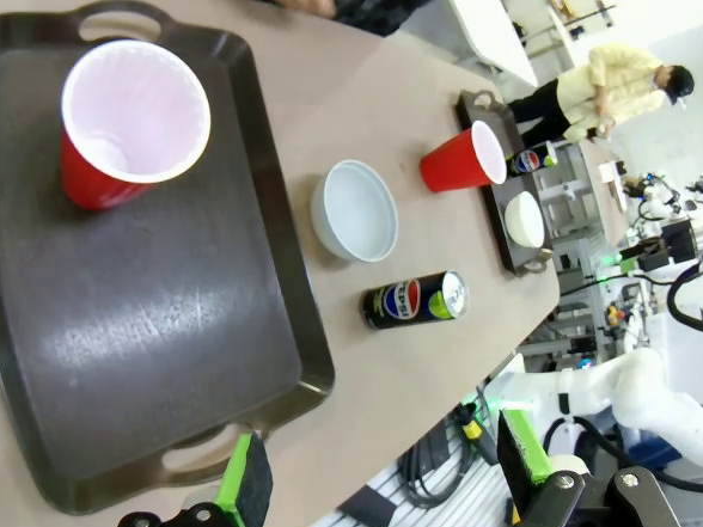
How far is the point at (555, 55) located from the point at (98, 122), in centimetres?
Approx. 362.9 cm.
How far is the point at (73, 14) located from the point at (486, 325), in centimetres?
Approx. 73.3 cm.
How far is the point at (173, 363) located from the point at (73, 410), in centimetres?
Approx. 9.6 cm.
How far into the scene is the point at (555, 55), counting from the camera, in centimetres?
Approx. 297.2 cm.
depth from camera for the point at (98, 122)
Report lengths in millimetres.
Approx. 272 mm.
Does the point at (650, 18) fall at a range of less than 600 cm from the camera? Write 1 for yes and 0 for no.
1
